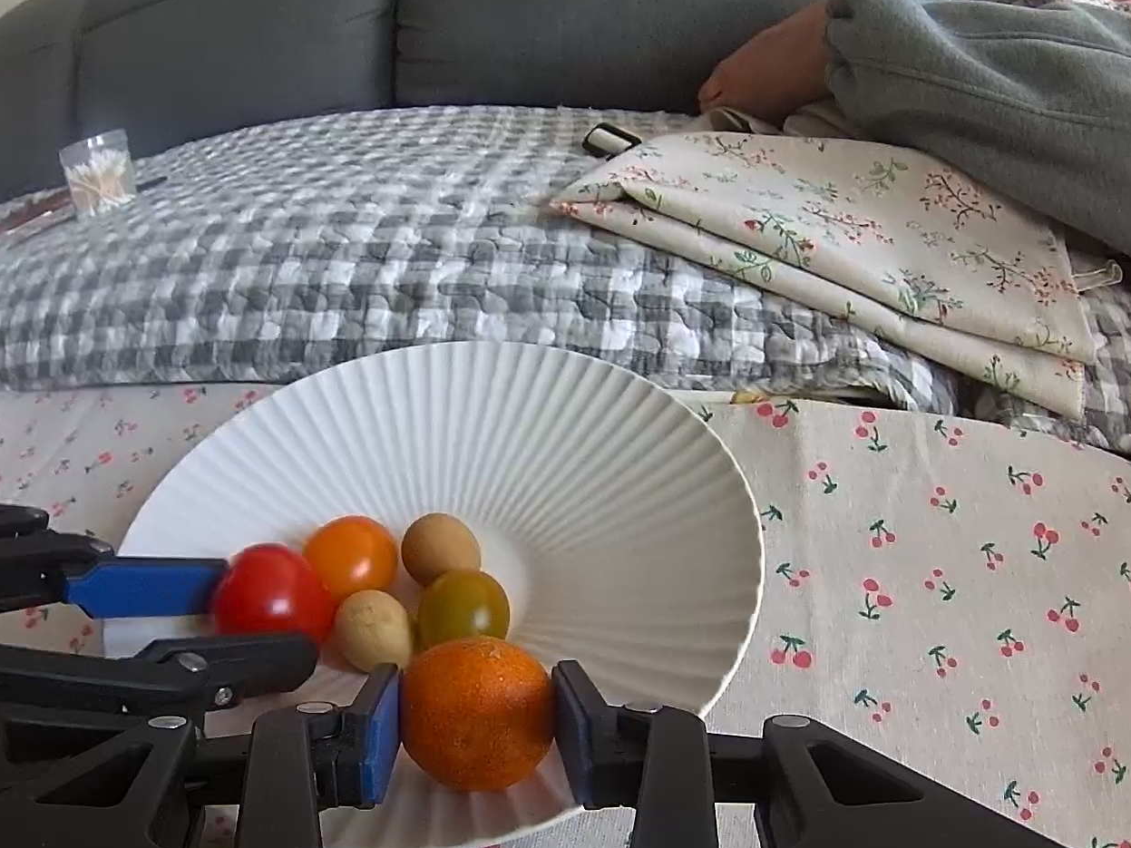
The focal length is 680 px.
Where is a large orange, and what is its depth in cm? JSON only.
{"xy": [478, 705], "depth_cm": 12.4}
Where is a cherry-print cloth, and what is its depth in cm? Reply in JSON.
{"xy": [982, 602], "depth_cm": 19.7}
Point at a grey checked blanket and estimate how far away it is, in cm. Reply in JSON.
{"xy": [287, 250], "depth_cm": 36.9}
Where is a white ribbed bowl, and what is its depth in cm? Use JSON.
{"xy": [614, 521], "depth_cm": 23.1}
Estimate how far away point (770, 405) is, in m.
0.269
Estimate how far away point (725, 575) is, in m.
0.189
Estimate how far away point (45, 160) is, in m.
0.881
